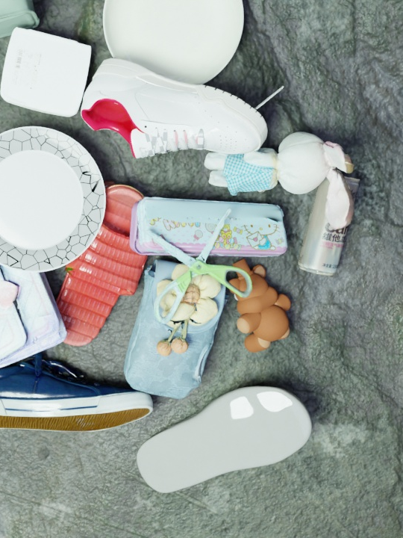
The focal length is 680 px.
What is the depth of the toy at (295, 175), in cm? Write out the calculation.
Opposite edges: (205, 157), (354, 209)
True span across the line of sight: about 21.0 cm
Span in the image = sqrt((354 - 205)^2 + (209 - 157)^2) = 158 px
Distance from the camera = focal length * true span / span in the image = 680 * 21.0 / 158 = 90.4 cm
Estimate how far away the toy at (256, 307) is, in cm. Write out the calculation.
Opposite edges: (242, 258), (257, 352)
True span across the line of sight: about 13.4 cm
Span in the image = sqrt((257 - 242)^2 + (352 - 258)^2) = 95 px
Distance from the camera = focal length * true span / span in the image = 680 * 13.4 / 95 = 95.9 cm
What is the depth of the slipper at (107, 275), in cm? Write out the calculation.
Opposite edges: (141, 193), (65, 343)
True span across the line of sight: about 23.1 cm
Span in the image = sqrt((141 - 65)^2 + (343 - 193)^2) = 168 px
Distance from the camera = focal length * true span / span in the image = 680 * 23.1 / 168 = 93.5 cm
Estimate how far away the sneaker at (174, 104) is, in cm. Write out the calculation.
Opposite edges: (83, 92), (261, 146)
True span across the line of sight: about 23.4 cm
Span in the image = sqrt((261 - 83)^2 + (146 - 92)^2) = 186 px
Distance from the camera = focal length * true span / span in the image = 680 * 23.4 / 186 = 85.5 cm
